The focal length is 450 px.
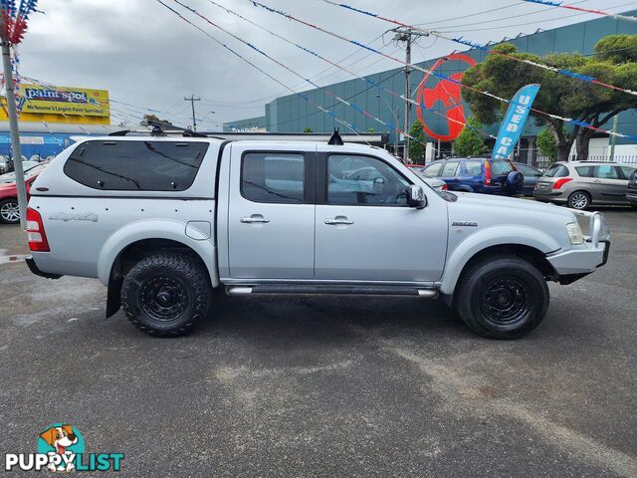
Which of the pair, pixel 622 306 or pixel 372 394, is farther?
pixel 622 306

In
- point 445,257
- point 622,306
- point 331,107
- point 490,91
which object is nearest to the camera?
point 445,257

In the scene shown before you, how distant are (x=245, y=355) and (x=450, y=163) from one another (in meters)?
11.9

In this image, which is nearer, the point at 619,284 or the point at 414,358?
the point at 414,358

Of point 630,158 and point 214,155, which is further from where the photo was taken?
point 630,158

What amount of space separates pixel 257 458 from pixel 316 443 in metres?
0.36

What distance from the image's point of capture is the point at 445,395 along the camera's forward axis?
3246mm

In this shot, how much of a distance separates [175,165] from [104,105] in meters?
50.7

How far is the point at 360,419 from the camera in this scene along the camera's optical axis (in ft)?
9.64

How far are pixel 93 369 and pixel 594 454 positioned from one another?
3610mm

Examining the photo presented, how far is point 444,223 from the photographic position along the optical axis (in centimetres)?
407

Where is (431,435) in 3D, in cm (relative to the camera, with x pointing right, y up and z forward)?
(70, -123, 278)

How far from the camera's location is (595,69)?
62.5 feet

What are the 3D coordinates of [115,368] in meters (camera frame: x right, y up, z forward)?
(-1.66, -1.07, 3.65)

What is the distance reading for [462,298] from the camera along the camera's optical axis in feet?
13.7

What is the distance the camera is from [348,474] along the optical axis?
243 cm

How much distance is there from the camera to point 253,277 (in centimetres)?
421

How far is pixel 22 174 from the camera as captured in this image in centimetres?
955

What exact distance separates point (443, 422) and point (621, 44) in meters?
25.1

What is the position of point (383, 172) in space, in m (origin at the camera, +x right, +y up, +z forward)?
(0.61, 0.62, 4.20)

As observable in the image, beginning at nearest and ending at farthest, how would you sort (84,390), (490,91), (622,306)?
(84,390), (622,306), (490,91)

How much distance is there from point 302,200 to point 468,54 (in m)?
35.8

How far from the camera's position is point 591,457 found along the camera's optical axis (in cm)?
258
